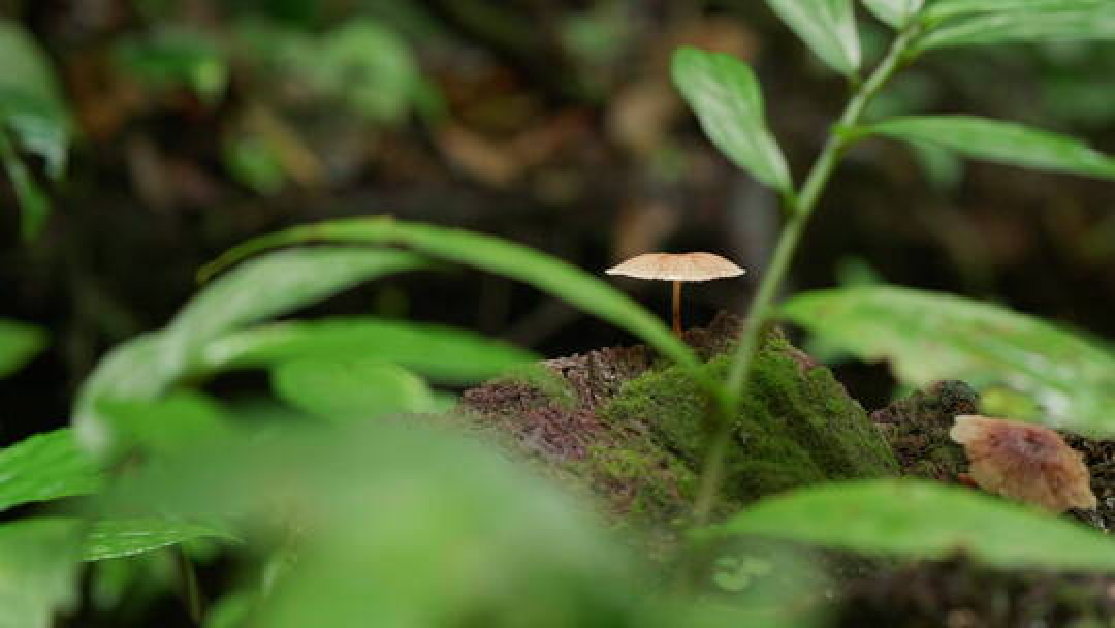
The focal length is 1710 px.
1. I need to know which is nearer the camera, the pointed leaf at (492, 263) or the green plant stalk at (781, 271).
pointed leaf
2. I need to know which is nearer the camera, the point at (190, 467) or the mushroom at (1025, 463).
point at (190, 467)
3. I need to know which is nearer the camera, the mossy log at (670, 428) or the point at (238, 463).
point at (238, 463)
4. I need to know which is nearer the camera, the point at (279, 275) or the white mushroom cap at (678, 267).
point at (279, 275)
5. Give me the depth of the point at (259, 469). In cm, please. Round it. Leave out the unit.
27
